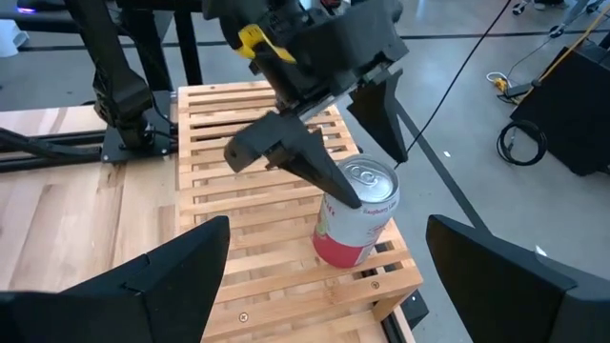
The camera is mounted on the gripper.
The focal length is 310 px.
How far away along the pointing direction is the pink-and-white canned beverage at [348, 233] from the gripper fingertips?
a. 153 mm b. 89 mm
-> a
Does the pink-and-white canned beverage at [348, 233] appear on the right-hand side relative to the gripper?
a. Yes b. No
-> a
